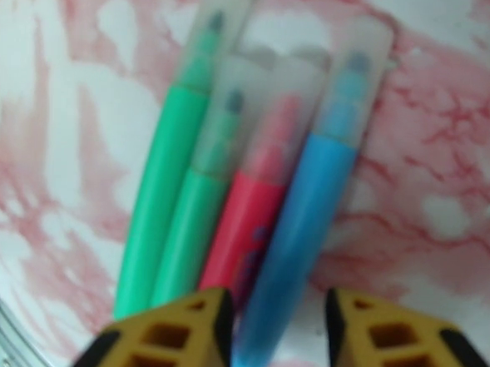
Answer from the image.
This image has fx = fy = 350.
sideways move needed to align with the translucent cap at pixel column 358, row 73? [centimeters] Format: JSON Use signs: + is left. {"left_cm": -2.1}
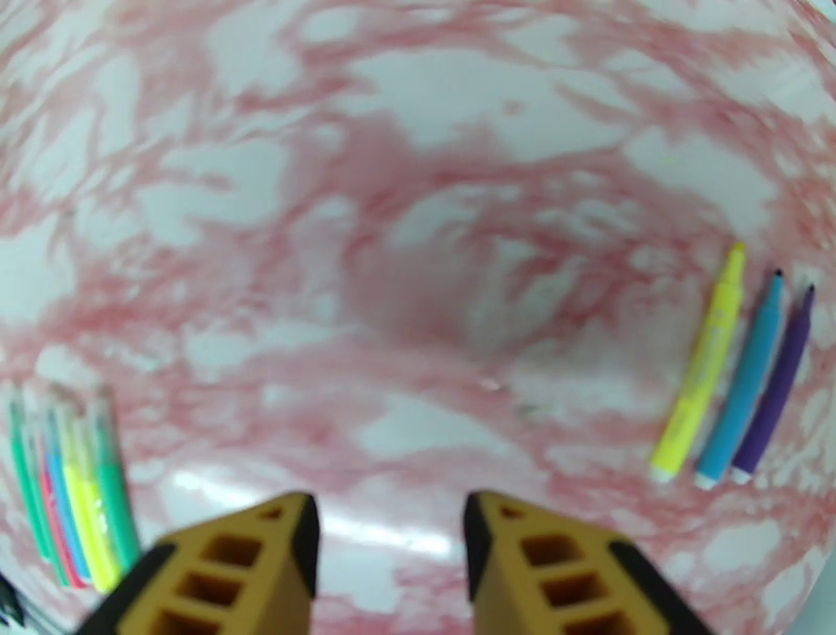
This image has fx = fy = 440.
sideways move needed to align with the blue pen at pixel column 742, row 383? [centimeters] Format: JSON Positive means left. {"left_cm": -16.9}
